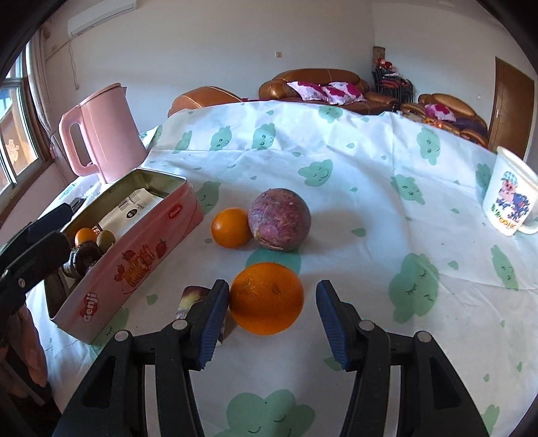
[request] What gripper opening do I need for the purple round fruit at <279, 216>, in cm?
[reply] 5
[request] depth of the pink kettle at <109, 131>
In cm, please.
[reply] 30
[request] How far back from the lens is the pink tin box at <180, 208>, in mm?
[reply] 185
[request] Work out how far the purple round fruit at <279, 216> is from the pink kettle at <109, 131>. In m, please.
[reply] 0.43
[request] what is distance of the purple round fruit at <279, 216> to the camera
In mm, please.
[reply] 147
